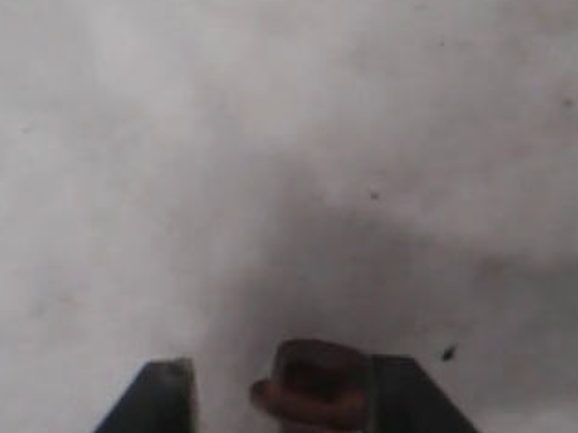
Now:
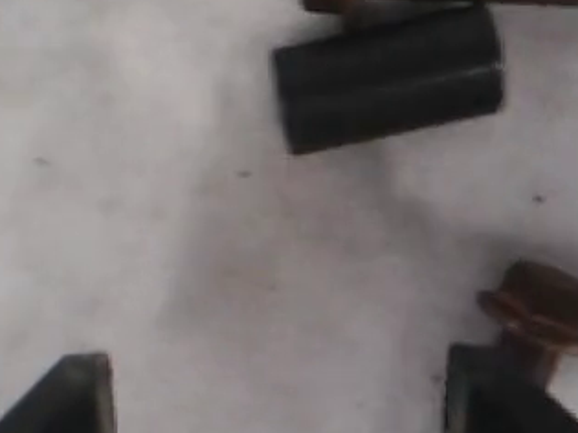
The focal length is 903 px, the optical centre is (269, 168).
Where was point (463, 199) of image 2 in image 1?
out of view
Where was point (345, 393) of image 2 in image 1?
out of view
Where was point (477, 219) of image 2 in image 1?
out of view
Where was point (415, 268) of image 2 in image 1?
out of view
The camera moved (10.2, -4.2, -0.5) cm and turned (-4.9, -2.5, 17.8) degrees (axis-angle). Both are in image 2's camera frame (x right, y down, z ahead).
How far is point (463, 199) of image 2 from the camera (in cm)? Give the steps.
Match in image 1: out of view, so can't triangulate
Depth by eye ~ 14.8 cm
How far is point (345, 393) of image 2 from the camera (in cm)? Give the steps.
Match in image 1: out of view, so can't triangulate
Depth by eye ~ 15.0 cm
